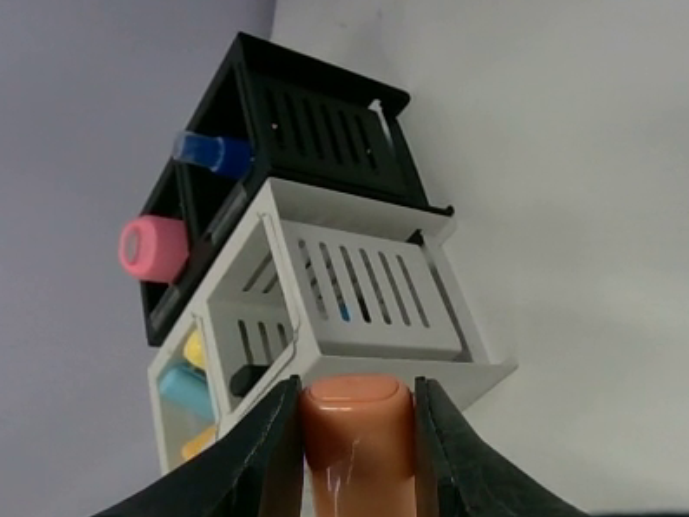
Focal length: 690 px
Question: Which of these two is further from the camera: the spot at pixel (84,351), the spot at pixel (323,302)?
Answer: the spot at pixel (84,351)

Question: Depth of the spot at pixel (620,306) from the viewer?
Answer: 316 mm

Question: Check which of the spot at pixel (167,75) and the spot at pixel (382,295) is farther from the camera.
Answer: the spot at pixel (167,75)

